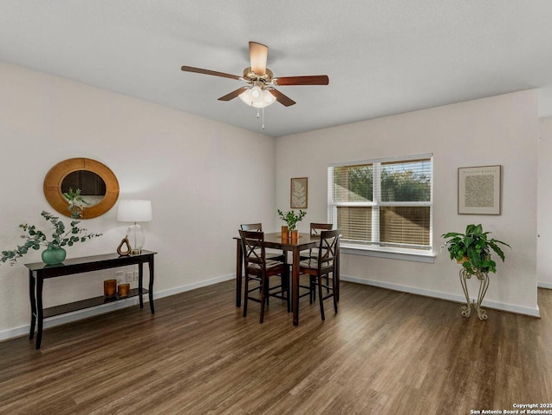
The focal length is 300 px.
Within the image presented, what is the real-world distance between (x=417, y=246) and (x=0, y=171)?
504 cm

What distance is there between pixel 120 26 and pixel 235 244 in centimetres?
358

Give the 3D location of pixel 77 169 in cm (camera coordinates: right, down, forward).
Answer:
(-221, -42, 334)

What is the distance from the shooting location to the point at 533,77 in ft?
10.4

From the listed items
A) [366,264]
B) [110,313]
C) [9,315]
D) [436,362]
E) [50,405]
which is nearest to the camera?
[50,405]

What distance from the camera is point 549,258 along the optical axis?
4544mm

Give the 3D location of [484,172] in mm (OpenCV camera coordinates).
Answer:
(2616, -439, 3760)

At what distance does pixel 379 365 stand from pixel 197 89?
3411mm

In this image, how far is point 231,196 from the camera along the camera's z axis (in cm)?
518

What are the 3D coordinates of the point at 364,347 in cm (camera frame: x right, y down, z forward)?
(81, 128, 275)

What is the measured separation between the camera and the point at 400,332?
306 cm

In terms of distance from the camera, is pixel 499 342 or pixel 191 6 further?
pixel 499 342

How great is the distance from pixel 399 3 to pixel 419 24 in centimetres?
34

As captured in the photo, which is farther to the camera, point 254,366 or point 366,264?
point 366,264

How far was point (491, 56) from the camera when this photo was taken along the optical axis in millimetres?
2728

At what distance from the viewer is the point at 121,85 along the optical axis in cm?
345

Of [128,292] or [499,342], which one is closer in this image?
[499,342]

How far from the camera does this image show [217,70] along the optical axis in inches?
120

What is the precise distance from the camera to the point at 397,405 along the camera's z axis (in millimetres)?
1966

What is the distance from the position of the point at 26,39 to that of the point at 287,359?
3.45 metres

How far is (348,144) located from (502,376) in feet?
11.9

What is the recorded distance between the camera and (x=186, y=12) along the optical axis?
7.01 ft

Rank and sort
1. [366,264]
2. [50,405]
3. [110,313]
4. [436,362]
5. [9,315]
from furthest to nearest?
[366,264] → [110,313] → [9,315] → [436,362] → [50,405]
